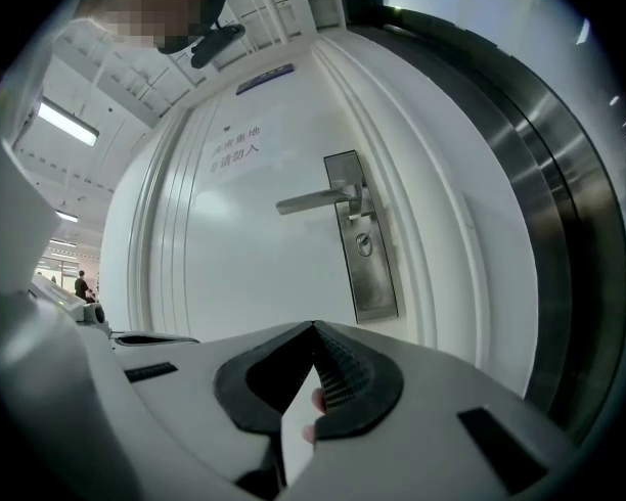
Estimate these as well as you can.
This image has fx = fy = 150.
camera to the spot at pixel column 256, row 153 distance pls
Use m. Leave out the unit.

0.356

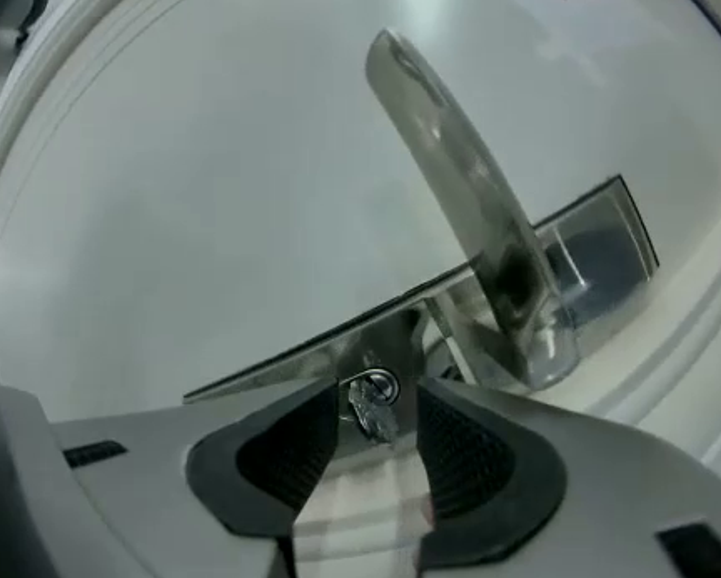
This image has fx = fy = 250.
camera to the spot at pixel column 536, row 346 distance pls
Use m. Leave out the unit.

0.064

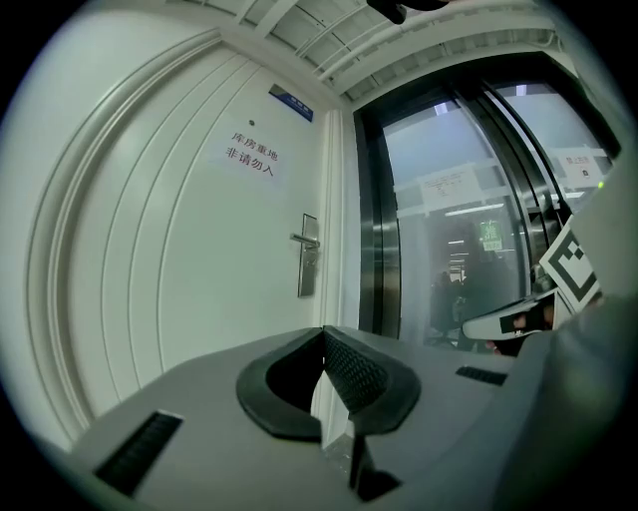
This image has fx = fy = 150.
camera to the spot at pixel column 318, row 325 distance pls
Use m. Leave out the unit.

0.563

